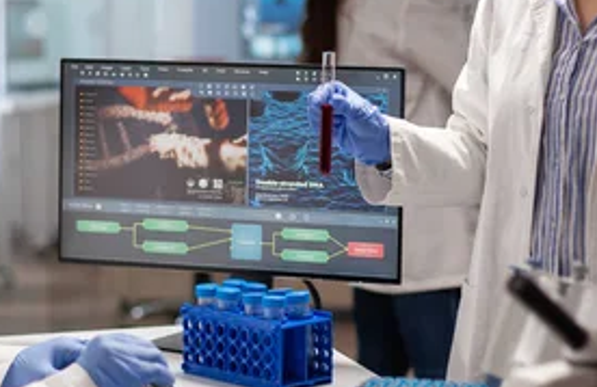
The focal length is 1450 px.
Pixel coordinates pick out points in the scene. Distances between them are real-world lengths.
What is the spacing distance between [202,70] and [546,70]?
0.56 m

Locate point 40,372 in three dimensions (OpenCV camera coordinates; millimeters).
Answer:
(-355, 246, 1999)

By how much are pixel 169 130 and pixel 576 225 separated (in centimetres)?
68

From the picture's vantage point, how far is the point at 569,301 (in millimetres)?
1426

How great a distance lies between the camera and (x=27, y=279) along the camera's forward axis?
530cm

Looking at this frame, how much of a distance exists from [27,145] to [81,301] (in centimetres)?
89

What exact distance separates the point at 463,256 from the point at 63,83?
1175 millimetres

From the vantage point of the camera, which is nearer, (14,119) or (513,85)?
(513,85)

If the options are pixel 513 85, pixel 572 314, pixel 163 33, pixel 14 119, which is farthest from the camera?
pixel 163 33

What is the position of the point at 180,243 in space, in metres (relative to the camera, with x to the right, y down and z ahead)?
(-0.19, 0.08, 2.34)

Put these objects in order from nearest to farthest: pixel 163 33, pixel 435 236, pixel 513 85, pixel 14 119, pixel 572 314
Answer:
pixel 572 314 < pixel 513 85 < pixel 435 236 < pixel 14 119 < pixel 163 33

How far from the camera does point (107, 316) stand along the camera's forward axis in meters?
5.83

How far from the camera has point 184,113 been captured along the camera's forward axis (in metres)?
2.31

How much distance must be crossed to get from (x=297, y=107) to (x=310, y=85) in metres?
0.05

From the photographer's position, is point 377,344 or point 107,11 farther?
point 107,11

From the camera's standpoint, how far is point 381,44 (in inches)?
134

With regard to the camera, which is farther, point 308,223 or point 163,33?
point 163,33

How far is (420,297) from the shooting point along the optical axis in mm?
3309

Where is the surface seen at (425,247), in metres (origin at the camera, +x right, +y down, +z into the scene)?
(0.28, 0.12, 3.19)

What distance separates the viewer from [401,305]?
133 inches

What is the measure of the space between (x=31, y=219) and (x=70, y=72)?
358cm

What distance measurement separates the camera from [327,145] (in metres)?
2.08

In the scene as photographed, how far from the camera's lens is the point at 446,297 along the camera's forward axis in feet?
10.8
